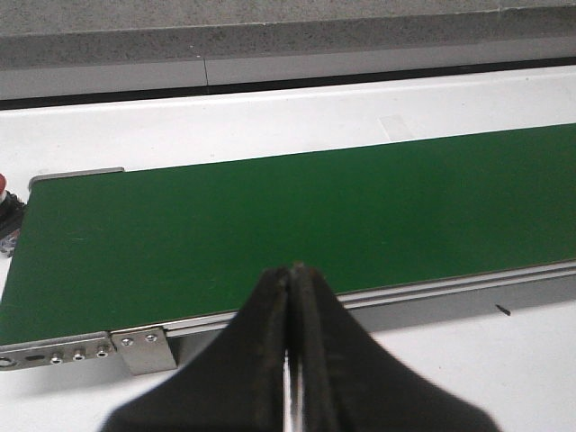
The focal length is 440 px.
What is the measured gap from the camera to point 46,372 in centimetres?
34.2

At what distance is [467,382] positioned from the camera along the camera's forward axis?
343 mm

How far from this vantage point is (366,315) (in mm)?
380

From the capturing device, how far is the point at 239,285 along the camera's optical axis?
31.9cm

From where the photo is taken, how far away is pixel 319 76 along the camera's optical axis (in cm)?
59.2

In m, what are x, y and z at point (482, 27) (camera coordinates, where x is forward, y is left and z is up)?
(0.562, -0.245, 0.213)

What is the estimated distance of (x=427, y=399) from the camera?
6.3 cm

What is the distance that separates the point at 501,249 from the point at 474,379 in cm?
10.3

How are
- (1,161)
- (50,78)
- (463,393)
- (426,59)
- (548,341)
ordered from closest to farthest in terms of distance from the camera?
(463,393) < (548,341) < (1,161) < (50,78) < (426,59)

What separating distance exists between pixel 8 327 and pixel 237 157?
280 millimetres

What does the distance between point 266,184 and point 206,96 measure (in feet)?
0.802

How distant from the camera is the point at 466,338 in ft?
1.204

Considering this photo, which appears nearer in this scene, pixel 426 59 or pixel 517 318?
pixel 517 318

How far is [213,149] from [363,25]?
9.23 inches

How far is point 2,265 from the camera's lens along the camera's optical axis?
0.406 m

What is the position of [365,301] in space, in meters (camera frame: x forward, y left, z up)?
(0.324, -0.057, -0.078)

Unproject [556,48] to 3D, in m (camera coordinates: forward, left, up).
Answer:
(0.621, -0.374, 0.207)

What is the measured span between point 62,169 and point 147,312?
0.258 metres

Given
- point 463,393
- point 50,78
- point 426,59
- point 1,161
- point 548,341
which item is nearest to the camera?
point 463,393

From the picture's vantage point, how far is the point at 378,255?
0.338m

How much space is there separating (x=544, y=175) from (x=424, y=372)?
0.205m

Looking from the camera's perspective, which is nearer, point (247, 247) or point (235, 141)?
point (247, 247)

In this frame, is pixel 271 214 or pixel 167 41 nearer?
pixel 271 214
